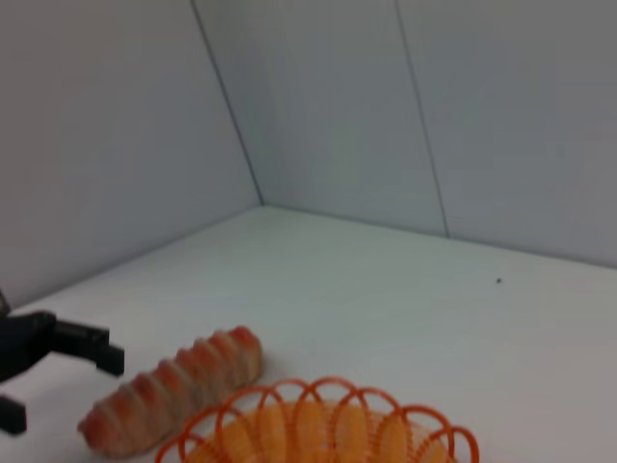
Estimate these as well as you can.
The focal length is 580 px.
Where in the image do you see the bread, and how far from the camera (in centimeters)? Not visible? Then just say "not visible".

<174, 391>, 41.4 cm

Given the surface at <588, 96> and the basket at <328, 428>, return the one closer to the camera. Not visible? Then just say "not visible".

basket at <328, 428>

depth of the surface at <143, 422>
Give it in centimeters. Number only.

40.0

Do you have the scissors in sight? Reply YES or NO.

NO

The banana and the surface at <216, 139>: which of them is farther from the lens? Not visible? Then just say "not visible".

not visible

